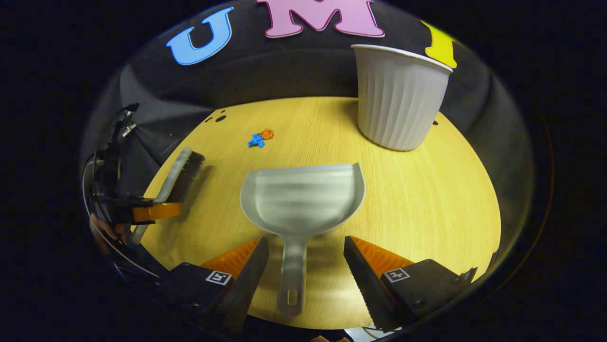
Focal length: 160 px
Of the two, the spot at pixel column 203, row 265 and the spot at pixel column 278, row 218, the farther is the spot at pixel column 278, row 218.
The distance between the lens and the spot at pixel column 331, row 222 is 202 millimetres.
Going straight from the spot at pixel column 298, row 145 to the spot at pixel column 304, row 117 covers 134 millimetres.
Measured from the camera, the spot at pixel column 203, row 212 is 237 millimetres away.
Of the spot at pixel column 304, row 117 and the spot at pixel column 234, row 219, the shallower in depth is the spot at pixel column 234, row 219.
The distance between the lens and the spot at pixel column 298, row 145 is 322 millimetres.
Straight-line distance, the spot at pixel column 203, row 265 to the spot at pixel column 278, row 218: 144 millimetres.
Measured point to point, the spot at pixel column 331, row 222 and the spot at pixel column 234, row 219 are 156 millimetres apart.
